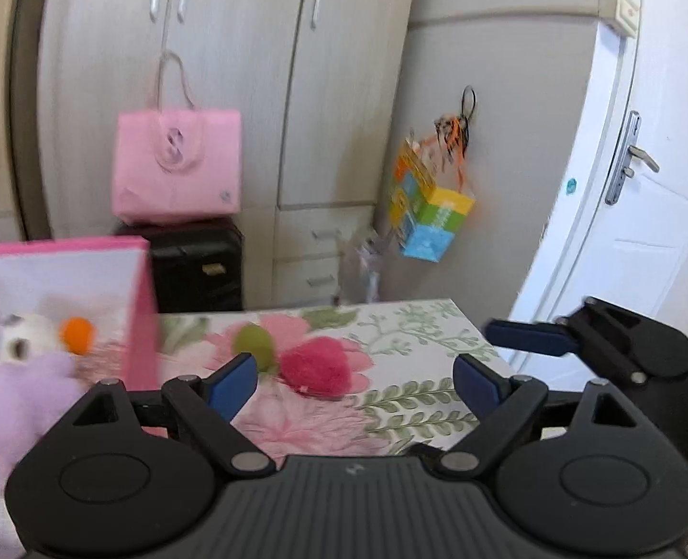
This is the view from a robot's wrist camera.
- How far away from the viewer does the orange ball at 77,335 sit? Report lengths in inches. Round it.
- About 10 in
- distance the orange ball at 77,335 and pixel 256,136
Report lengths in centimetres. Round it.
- About 77 cm
